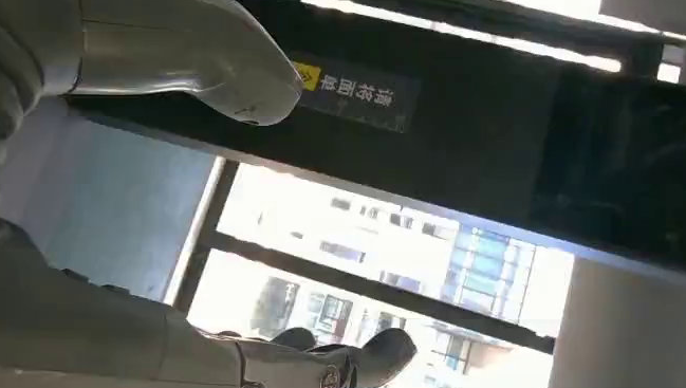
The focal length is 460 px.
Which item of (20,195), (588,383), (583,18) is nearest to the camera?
(20,195)

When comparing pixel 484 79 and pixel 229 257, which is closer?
pixel 484 79

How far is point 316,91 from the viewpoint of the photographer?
15.20 inches

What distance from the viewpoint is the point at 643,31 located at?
270.8cm

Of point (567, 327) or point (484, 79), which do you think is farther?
point (567, 327)

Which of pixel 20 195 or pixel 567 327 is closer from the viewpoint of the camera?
pixel 20 195

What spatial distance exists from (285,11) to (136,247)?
0.393 meters

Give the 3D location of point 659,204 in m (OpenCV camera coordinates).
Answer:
(0.234, 0.009, 0.359)

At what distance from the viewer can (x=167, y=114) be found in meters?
0.388

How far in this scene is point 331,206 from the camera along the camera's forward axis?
2.673 m

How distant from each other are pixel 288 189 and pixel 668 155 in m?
2.410

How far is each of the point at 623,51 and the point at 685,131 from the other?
9.262 feet

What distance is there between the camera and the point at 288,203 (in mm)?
2684

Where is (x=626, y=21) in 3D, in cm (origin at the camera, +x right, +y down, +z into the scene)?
(155.8, -95.0, 272.1)

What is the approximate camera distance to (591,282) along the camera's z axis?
85.45 inches

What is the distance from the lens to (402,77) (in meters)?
0.386

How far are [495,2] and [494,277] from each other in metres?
1.609

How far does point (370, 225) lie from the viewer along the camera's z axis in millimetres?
2636

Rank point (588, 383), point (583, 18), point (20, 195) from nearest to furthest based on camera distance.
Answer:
point (20, 195) < point (588, 383) < point (583, 18)

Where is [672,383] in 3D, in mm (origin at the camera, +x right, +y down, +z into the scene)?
(1405, 814, 2028)

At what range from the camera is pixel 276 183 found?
2.718m

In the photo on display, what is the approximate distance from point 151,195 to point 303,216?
2043 mm

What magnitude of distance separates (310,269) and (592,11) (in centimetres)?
221.0
